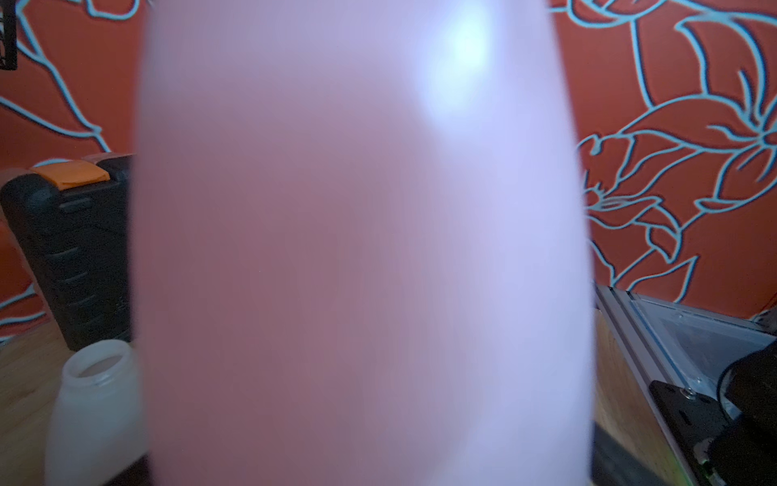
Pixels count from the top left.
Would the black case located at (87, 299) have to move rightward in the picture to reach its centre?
yes
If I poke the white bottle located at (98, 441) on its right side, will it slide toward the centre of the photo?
no
